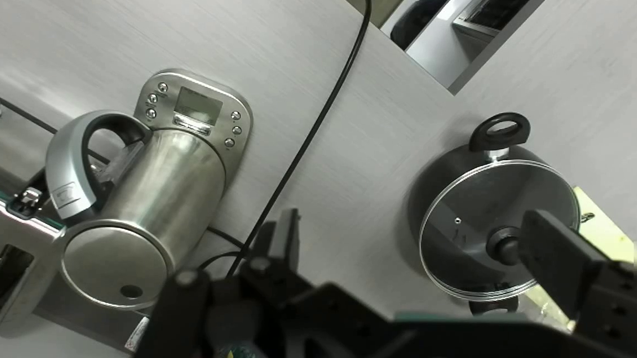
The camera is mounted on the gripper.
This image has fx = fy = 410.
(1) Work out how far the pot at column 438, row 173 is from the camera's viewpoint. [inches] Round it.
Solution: 25 in
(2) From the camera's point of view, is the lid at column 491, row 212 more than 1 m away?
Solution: No
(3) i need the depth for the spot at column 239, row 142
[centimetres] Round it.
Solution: 64 cm
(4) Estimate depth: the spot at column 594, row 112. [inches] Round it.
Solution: 26 in
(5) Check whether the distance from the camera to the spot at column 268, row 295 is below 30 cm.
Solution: Yes
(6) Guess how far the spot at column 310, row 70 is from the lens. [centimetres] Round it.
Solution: 61 cm
